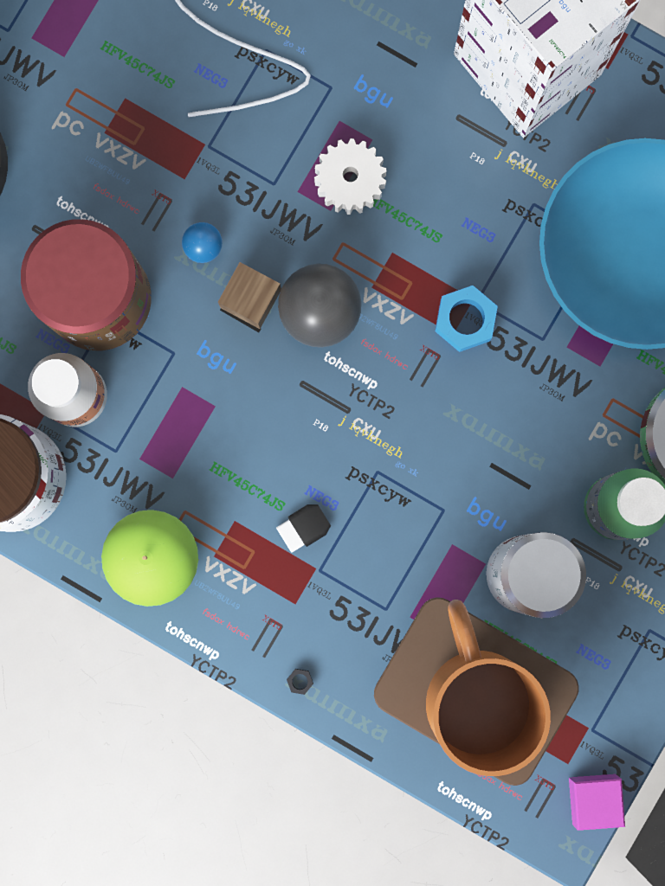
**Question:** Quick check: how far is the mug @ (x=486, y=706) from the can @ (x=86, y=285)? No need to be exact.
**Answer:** 37cm.

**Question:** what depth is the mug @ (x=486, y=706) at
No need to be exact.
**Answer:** 127cm.

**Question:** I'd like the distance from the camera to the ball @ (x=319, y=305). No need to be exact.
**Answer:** 130cm.

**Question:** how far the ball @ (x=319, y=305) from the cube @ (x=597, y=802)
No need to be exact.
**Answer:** 38cm.

